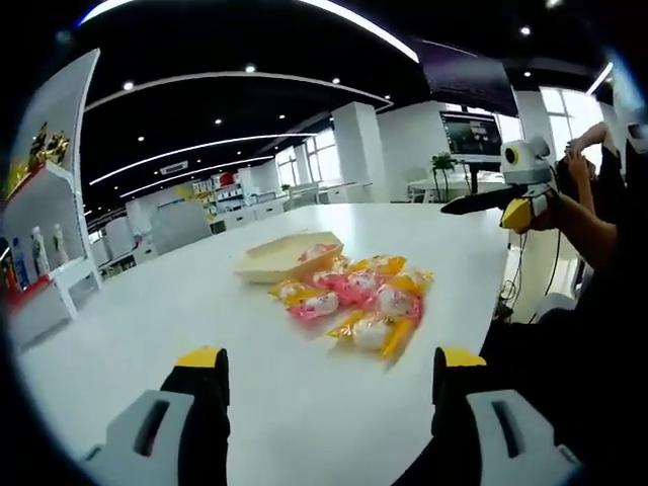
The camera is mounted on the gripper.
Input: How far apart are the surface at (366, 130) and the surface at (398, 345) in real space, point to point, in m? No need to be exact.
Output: They're about 4.50 m apart.
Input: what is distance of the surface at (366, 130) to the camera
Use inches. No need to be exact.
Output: It's 152 in away.
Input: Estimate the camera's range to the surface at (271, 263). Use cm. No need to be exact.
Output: It's 42 cm away.
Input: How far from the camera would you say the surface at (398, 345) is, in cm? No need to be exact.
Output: That's 17 cm.
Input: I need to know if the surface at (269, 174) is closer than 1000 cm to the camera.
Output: Yes
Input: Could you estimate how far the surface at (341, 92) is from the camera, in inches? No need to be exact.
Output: It's 134 in away.
